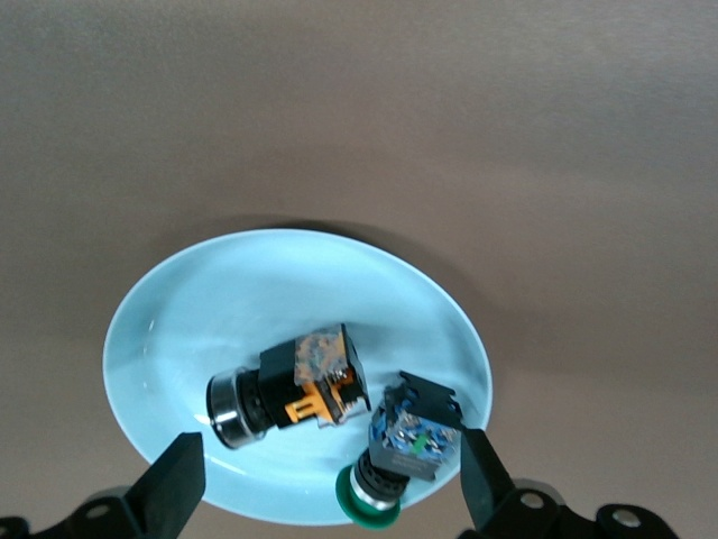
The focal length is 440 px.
**Compute the left/right, up/down and forward/back components of the move to the orange switch at column 297, row 387, in the hand frame. Give it in cm. A rough figure will do. Don't use digits.**
two centimetres left, then one centimetre up, then two centimetres forward

